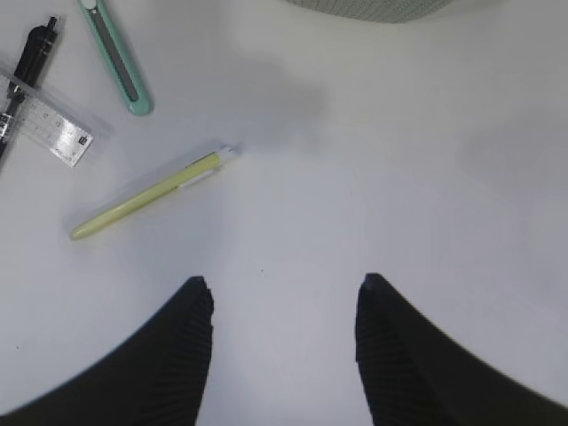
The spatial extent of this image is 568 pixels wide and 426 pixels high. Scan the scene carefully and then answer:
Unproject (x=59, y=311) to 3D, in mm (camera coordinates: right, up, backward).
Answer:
(-162, -82, -314)

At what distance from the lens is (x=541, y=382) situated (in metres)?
0.338

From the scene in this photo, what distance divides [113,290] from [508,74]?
1.100ft

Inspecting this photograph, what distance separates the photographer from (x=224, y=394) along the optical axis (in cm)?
32.4

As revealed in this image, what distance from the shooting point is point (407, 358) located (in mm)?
79

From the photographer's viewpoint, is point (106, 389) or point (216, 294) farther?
point (216, 294)

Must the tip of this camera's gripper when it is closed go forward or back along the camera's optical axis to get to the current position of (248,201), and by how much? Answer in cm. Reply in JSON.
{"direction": "forward", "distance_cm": 20.1}

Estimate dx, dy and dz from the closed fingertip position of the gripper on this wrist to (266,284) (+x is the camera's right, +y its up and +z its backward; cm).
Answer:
(-1.3, -4.0, -20.3)

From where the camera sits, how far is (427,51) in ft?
1.079

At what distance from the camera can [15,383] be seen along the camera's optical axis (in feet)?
1.027

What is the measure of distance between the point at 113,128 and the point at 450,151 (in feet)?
0.818

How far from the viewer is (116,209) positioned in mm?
304

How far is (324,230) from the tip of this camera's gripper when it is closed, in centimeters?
20.7

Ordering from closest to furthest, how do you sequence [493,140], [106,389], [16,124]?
[106,389] < [16,124] < [493,140]

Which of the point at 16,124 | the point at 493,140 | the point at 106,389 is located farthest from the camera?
the point at 493,140

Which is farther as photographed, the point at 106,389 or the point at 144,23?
the point at 144,23

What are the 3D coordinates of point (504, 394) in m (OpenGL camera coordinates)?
(0.033, -0.030, -0.066)

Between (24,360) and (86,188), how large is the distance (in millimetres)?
131

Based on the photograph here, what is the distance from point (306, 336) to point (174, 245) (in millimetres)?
120

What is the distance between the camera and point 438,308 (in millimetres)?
333

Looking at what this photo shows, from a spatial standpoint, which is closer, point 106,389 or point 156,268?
point 106,389

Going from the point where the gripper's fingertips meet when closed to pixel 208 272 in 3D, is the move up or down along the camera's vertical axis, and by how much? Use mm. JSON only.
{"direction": "down", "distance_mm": 30}

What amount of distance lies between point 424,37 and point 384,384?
0.968 ft

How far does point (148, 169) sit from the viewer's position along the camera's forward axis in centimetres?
31.6

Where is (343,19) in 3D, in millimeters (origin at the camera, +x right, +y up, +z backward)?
(43, 131, -324)

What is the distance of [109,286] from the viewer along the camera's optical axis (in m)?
0.316

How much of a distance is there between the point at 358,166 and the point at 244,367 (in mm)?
172
